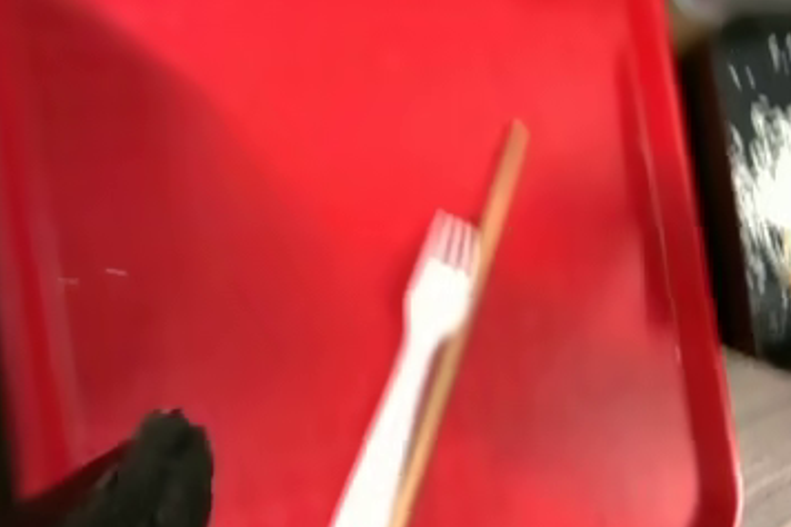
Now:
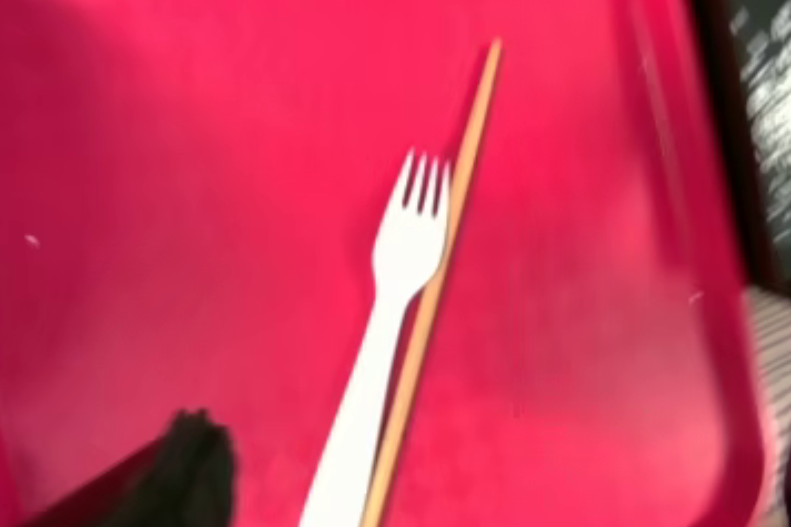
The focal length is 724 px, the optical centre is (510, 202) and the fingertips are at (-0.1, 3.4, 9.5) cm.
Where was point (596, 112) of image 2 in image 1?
[601, 189]
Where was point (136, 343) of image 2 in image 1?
[196, 370]
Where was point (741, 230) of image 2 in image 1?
[718, 294]
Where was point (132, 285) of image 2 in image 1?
[197, 317]
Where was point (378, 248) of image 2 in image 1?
[412, 295]
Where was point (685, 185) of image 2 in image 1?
[674, 254]
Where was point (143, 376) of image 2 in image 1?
[200, 400]
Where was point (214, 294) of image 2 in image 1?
[267, 330]
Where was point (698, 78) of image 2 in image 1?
[687, 164]
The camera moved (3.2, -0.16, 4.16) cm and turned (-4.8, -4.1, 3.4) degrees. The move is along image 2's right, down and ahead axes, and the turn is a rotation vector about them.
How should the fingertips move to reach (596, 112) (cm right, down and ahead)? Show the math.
Match in image 1: (601, 189)
Lens distortion: small
Without the rotation = (601, 189) rotated by (4.8, 4.1, -3.4) degrees = (652, 121)
Parallax in x = 652 - 596 = 56 px
Pixels from centre = 652 - 510 = 142 px
Depth = (focal length · move right - pixels from centre · move ahead) / parallax = (724 · 3.2 - 142 · 4.16) / 56 = (2316.8 - 590.72) / 56 = 1726.08 / 56 = 30.8 cm
Right of the camera = (x - centre x) · depth / focal length = (596 - 510) · 30.8 / 724 = 3.7 cm
Down from the camera = (y - centre y) · depth / focal length = (112 - 202) · 30.8 / 724 = -3.8 cm
From the fingertips = (right, down, depth) - fingertips = (3.7, -3.8, 30.8) - (-0.1, 3.4, 9.5) = (3.8, -7.2, 21.3) cm
Between the fingers? no
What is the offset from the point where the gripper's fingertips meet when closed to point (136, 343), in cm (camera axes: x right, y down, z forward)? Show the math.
Match in image 1: (196, 370)
Lens distortion: small
Without the rotation = (196, 370) rotated by (4.8, 4.1, -3.4) degrees = (269, 319)
Parallax in x = 269 - 136 = 133 px
Pixels from centre = 269 - 510 = -241 px
Depth = (focal length · move right - pixels from centre · move ahead) / parallax = (724 · 3.2 - (-241) · 4.16) / 133 = (2316.8 - (-1002.56)) / 133 = 3319.36 / 133 = 25.0 cm
Right of the camera = (x - centre x) · depth / focal length = (136 - 510) · 25.0 / 724 = -12.9 cm
Down from the camera = (y - centre y) · depth / focal length = (343 - 202) · 25.0 / 724 = 4.9 cm
From the fingertips = (right, down, depth) - fingertips = (-12.9, 4.9, 25.0) - (-0.1, 3.4, 9.5) = (-12.8, 1.5, 15.5) cm
Between the fingers? no
